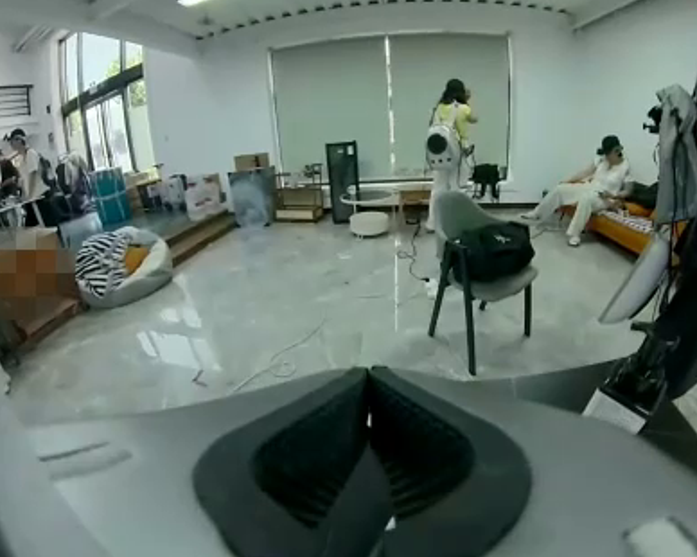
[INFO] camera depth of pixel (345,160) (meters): 3.257
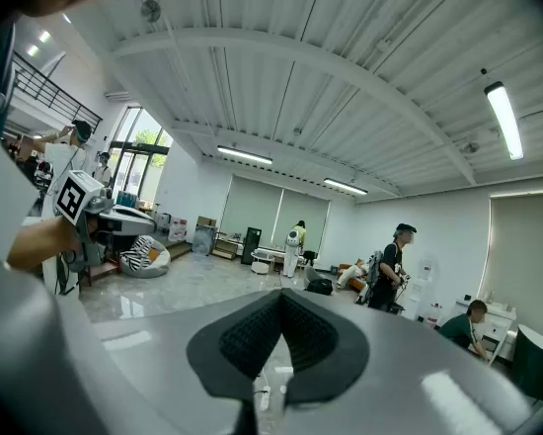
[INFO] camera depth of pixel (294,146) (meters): 2.887
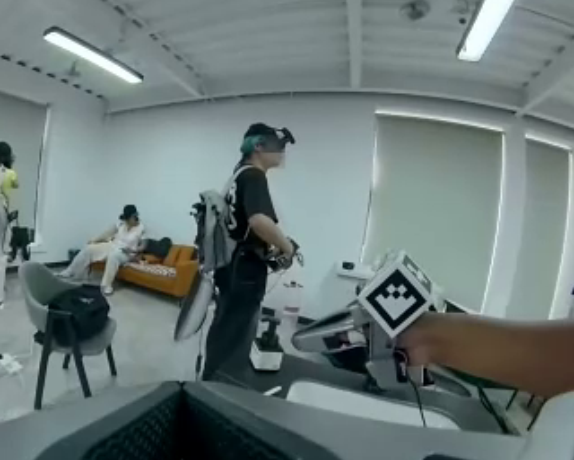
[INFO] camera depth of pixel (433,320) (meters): 0.347
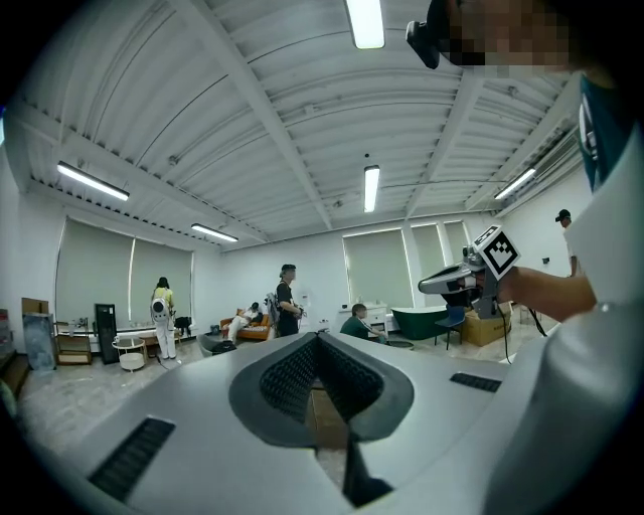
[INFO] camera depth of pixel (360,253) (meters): 3.974
